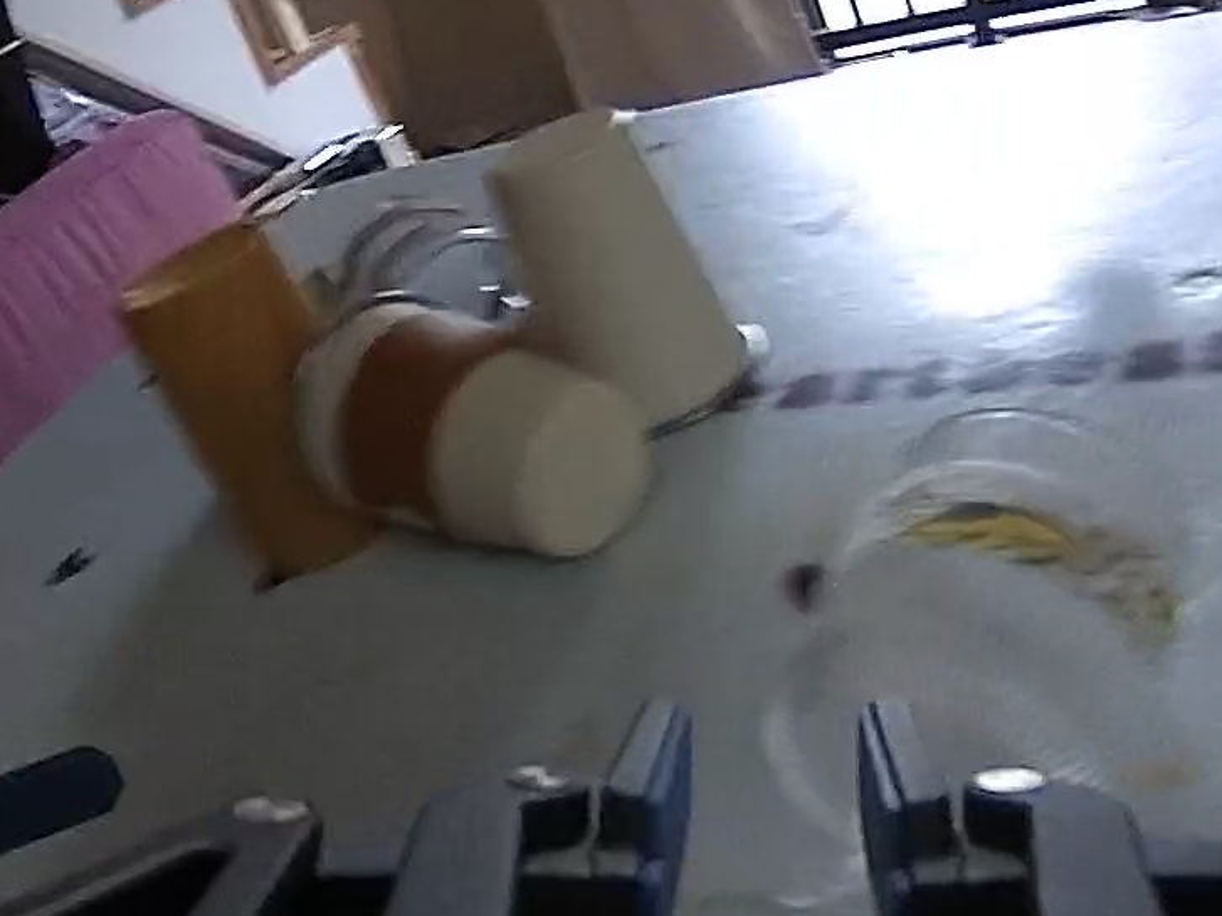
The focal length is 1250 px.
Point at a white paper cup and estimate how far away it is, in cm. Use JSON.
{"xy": [617, 288], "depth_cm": 41.3}
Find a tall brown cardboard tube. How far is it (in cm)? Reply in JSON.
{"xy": [215, 318], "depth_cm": 38.3}
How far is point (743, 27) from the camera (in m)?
2.636
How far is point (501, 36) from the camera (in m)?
2.732
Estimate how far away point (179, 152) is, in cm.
161.9
